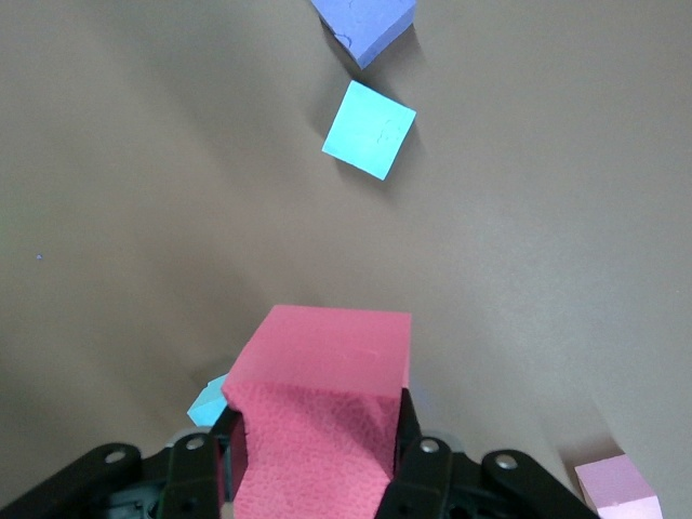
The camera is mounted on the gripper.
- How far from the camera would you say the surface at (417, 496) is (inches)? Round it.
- Around 3 inches
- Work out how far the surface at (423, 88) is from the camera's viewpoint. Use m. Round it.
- Around 0.39 metres
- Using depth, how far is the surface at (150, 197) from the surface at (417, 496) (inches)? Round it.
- Around 17 inches
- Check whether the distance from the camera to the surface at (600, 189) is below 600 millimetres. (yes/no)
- Yes
